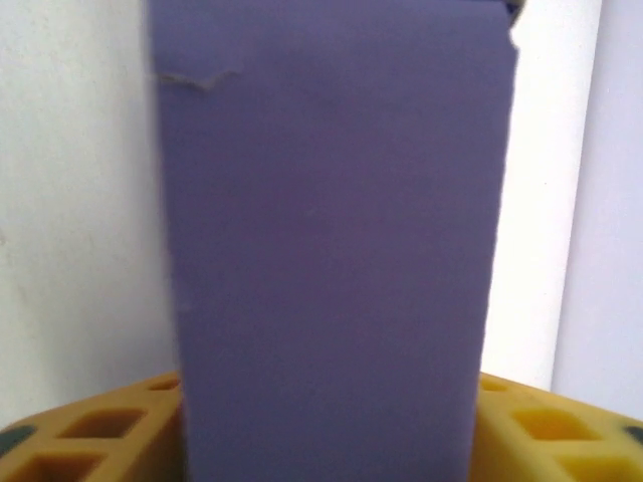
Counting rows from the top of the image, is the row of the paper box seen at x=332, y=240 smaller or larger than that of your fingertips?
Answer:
Smaller.
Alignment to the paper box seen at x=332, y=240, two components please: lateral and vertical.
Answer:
0.0 centimeters to the right; 4.9 centimeters up.
